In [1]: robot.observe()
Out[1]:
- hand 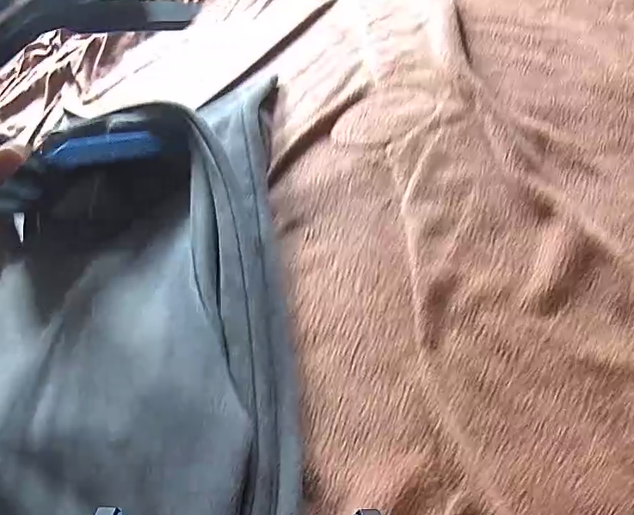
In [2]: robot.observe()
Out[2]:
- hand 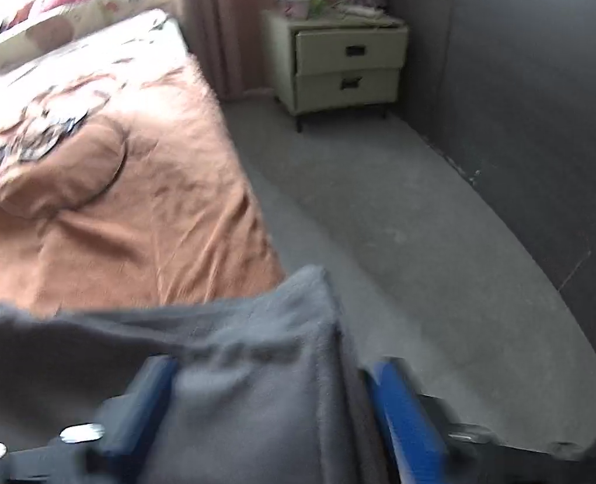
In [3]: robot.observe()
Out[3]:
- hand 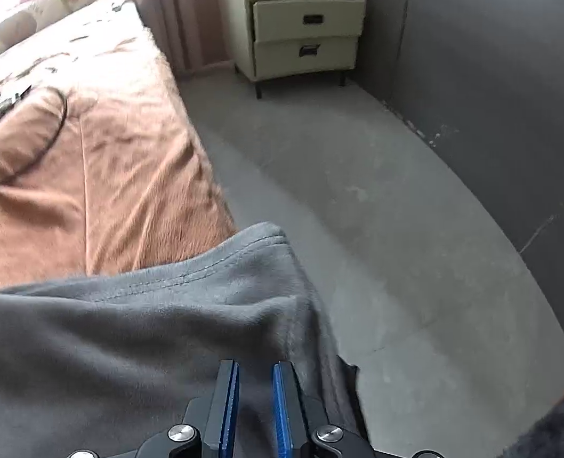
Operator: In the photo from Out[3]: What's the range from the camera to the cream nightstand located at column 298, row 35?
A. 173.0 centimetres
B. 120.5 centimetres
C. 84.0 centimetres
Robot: B
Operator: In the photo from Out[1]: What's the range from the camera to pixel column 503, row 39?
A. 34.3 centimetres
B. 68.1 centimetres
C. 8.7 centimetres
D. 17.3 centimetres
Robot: A
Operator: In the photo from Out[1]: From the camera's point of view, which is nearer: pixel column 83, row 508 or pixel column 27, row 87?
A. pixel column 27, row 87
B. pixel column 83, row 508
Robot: B
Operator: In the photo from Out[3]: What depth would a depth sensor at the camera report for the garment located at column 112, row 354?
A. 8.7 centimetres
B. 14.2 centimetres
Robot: B
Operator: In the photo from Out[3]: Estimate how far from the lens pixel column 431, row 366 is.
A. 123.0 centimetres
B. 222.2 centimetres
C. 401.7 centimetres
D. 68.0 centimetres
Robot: D
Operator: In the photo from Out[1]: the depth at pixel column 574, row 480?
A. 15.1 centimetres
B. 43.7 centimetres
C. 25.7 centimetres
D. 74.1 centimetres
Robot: A
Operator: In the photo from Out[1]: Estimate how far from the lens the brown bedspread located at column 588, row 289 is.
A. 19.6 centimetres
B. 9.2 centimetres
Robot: A
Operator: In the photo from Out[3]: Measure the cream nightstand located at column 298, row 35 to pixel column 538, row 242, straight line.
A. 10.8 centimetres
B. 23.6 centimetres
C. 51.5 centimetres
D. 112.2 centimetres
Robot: D
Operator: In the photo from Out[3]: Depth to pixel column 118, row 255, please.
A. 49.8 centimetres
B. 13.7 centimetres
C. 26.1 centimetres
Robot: C
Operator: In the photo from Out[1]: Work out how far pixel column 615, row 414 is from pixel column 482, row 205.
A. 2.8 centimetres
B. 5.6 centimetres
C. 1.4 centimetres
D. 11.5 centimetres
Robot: D
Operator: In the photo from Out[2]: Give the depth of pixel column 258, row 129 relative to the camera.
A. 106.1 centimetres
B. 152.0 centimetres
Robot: B
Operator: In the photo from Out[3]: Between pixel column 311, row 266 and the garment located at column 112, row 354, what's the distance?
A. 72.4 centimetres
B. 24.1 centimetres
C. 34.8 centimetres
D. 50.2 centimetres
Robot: A
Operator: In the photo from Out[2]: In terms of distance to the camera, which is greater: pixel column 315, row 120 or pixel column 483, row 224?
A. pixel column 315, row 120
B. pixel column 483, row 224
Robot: A
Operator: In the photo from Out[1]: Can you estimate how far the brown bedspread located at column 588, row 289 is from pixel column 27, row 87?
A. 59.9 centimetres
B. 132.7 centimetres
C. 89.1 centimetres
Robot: C
